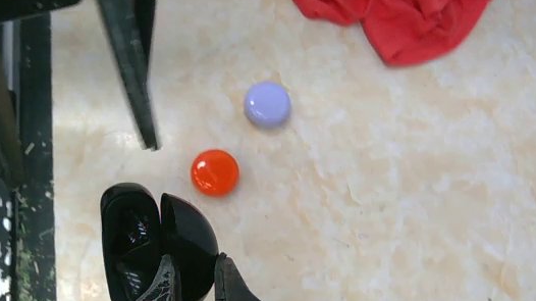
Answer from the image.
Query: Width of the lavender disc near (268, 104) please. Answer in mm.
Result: 49 mm
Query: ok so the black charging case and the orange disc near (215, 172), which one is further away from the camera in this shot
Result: the orange disc
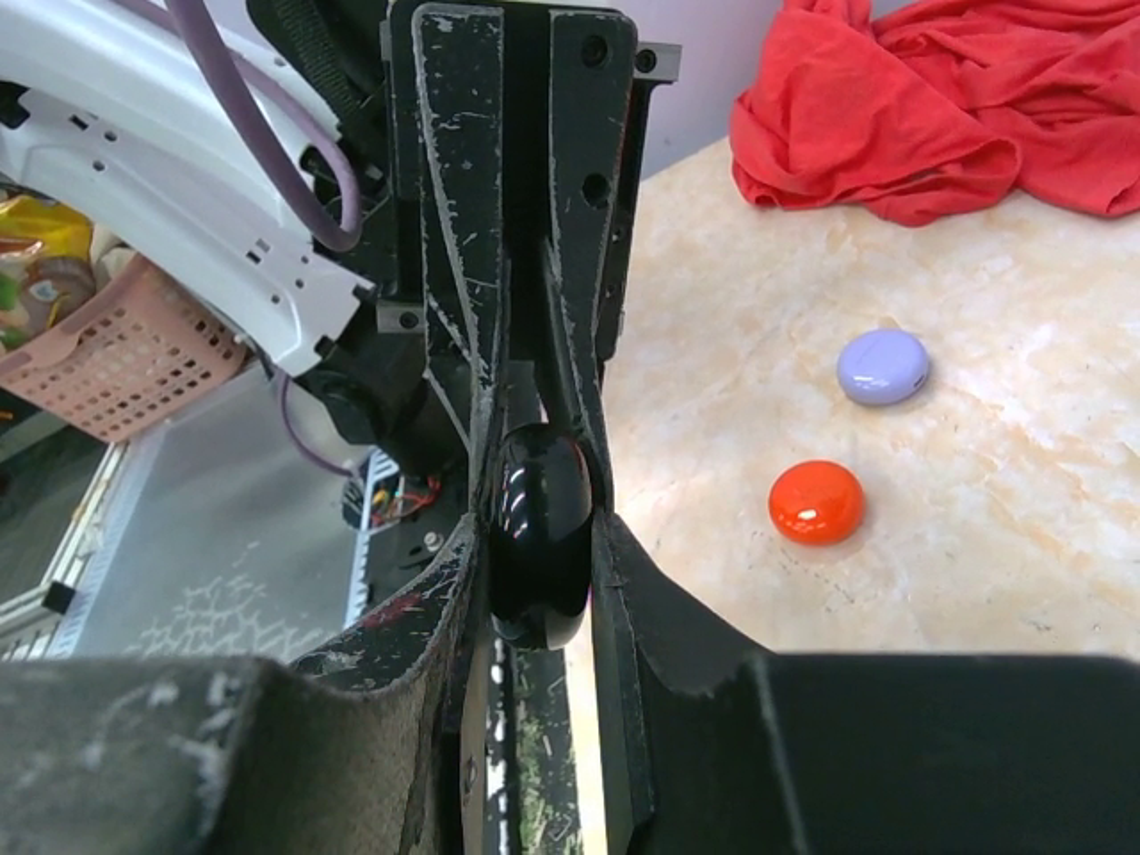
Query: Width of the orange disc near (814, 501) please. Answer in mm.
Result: 48 mm
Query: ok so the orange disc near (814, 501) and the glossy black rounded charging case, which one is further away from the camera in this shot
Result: the orange disc
